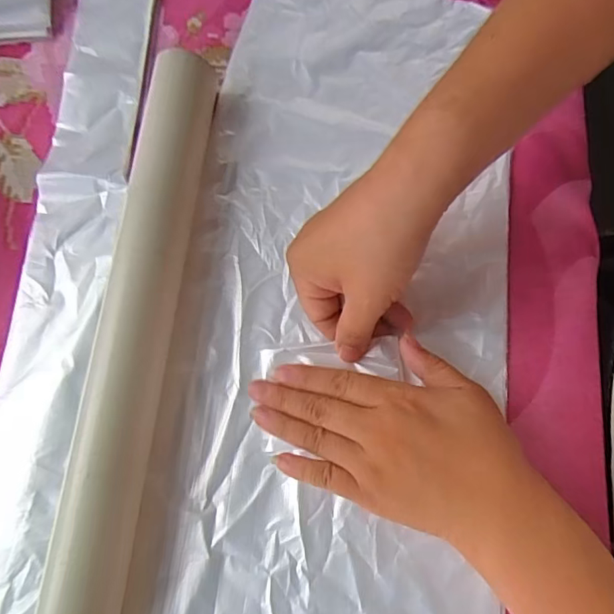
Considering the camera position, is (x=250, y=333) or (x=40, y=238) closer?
(x=250, y=333)

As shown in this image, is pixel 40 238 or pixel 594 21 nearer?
pixel 594 21

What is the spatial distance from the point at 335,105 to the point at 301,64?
38 mm

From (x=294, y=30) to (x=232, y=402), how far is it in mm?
261

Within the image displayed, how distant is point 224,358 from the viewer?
31.1cm

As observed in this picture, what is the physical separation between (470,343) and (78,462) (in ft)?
0.742

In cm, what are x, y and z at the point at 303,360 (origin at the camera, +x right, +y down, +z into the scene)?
(0.0, 3.4, 30.1)

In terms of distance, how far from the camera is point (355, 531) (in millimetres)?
270

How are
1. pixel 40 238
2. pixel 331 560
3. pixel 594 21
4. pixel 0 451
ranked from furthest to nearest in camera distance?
1. pixel 40 238
2. pixel 0 451
3. pixel 331 560
4. pixel 594 21

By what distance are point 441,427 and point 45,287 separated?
261 mm

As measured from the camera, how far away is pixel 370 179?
248 mm

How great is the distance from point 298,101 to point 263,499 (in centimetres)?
26.1

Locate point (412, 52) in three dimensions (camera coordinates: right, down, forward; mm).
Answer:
(76, -174, 364)

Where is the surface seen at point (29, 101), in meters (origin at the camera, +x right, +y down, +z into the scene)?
(-0.188, -0.138, 0.388)

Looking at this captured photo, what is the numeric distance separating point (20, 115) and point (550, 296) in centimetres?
37.8

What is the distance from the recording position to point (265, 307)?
0.319 m

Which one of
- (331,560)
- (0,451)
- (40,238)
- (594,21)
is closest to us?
(594,21)

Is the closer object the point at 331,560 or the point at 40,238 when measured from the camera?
the point at 331,560

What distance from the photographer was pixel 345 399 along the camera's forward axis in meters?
0.265

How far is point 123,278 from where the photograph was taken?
0.294 meters

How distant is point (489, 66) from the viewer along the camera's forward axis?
0.233 metres

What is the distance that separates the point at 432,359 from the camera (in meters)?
0.268

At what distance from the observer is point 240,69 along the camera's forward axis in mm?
370
